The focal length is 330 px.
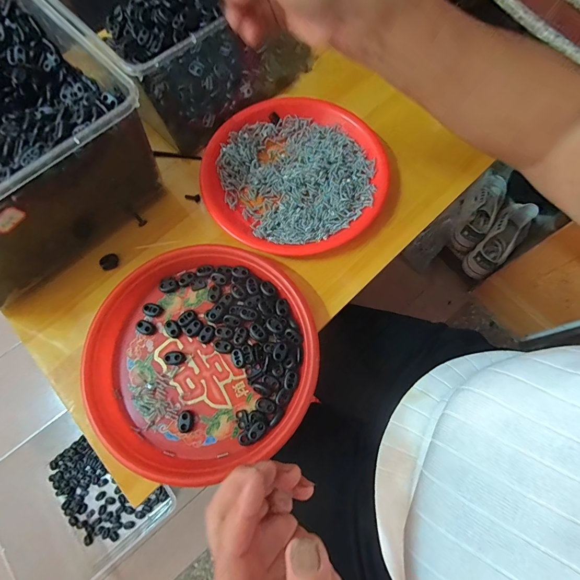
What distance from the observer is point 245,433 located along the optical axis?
0.328 meters

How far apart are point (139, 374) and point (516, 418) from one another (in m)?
0.341

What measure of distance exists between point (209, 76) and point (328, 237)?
282 mm

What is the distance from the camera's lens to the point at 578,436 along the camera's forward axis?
7.09 inches

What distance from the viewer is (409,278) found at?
3.104ft

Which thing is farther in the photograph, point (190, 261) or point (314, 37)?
point (190, 261)

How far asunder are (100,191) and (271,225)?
0.666 ft

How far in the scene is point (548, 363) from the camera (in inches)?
8.61

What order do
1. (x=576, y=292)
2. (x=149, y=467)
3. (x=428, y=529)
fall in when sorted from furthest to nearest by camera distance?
(x=576, y=292)
(x=149, y=467)
(x=428, y=529)

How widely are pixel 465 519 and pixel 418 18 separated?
1.037ft

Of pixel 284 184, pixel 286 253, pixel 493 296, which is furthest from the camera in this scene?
pixel 493 296

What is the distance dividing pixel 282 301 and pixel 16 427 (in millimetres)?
1113

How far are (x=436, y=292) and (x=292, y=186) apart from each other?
2.231ft

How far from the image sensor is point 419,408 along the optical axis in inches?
13.39

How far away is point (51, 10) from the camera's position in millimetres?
336

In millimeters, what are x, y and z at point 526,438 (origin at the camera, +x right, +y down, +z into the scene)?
(142, 89, 197)

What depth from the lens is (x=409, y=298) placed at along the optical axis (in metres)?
0.937

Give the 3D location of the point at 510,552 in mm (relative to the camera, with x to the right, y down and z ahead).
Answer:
(119, 142, 177)

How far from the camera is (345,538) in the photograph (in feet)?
1.296

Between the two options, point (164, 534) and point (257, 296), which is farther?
point (164, 534)

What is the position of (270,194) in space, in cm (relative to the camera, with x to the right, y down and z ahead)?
(-2.5, -12.3, 41.9)

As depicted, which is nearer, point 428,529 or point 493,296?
point 428,529

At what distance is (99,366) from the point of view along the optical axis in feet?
1.126
